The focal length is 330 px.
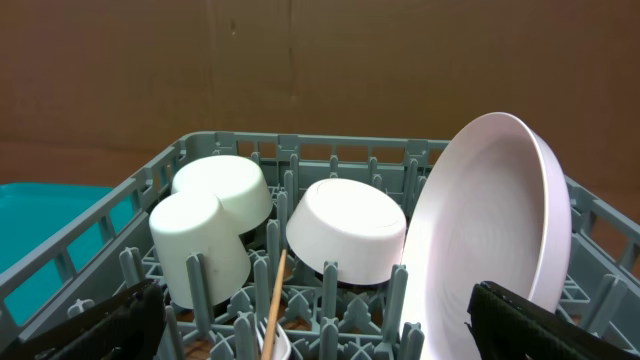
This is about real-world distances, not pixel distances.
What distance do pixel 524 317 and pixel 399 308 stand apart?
19.9cm

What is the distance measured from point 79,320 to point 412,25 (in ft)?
1.880

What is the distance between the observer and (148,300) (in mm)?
86

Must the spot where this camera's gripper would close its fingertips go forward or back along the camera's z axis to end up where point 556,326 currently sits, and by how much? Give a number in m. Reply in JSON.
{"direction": "back", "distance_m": 0.030}

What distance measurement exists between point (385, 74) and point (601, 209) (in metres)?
0.362

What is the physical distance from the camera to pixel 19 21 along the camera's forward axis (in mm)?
611

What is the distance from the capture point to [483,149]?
9.69 inches

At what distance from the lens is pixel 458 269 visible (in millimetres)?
264

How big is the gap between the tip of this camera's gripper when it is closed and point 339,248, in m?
0.178

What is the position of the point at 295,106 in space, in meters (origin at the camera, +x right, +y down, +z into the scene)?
(-0.040, -0.134, 0.603)

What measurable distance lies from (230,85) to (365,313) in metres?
0.478

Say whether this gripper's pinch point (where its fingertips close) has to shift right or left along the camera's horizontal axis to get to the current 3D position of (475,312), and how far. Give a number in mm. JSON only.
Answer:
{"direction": "right", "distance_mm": 46}

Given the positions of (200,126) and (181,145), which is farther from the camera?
(200,126)

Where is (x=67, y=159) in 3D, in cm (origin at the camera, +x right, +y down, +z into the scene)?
(-51.0, -3.9, 65.6)

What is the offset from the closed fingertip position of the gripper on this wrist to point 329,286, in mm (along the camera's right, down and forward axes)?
(10, 51, 162)

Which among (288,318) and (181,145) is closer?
(288,318)

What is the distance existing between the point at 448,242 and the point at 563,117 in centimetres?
43.3

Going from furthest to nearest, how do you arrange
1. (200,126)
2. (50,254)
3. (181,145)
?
(200,126) > (181,145) > (50,254)

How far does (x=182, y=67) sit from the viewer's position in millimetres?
602

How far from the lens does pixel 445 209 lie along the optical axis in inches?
11.57

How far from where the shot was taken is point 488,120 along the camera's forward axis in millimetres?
220

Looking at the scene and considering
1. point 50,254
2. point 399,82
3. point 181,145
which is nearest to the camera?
point 50,254

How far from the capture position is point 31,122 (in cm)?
69.8

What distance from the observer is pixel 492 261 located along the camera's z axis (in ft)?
0.747

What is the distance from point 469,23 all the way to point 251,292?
1.676 ft

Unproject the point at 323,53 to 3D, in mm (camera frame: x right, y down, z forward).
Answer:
(11, -216, 559)

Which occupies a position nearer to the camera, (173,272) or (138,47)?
(173,272)
